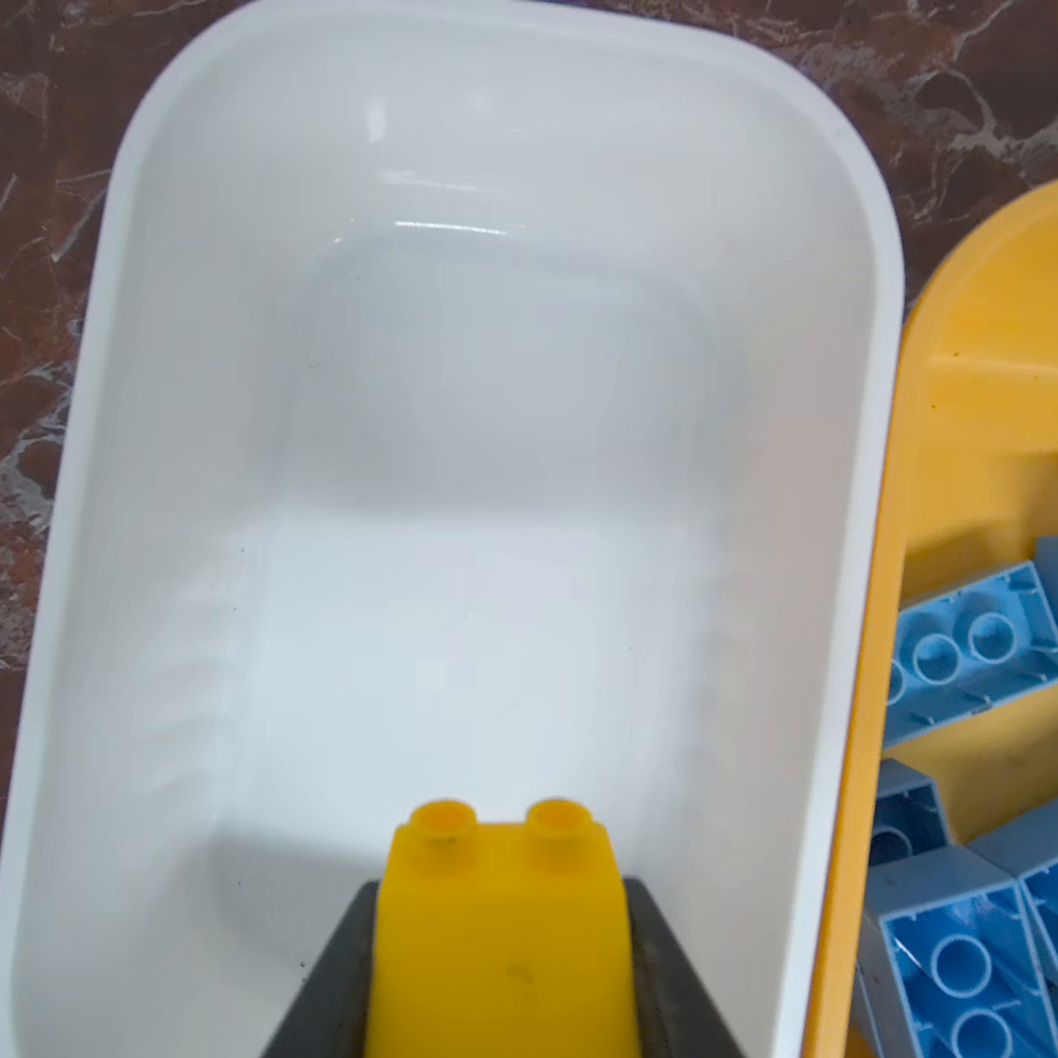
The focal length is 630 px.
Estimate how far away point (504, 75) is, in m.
0.142
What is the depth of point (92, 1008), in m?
0.143
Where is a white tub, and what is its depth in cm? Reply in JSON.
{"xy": [95, 584], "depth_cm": 13.5}
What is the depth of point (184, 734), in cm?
17.3
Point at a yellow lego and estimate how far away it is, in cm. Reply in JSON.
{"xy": [503, 974], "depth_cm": 7.3}
